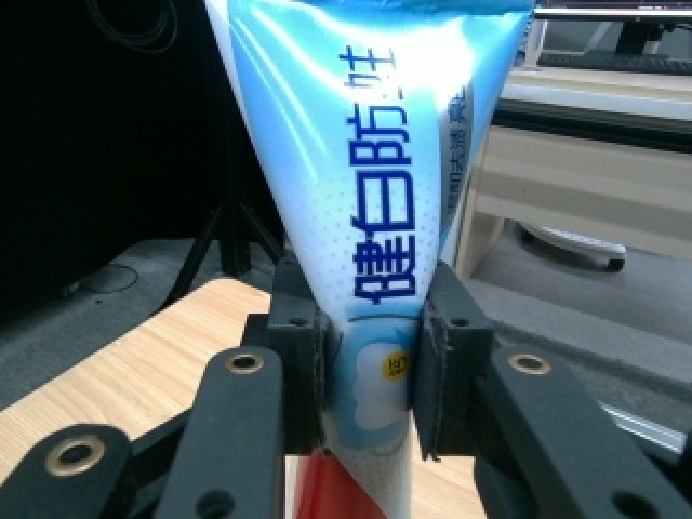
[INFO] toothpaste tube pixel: (x=368, y=163)
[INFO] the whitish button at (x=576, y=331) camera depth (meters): can't see any whitish button
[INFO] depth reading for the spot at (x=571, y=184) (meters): 1.33
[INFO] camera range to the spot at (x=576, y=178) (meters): 1.31
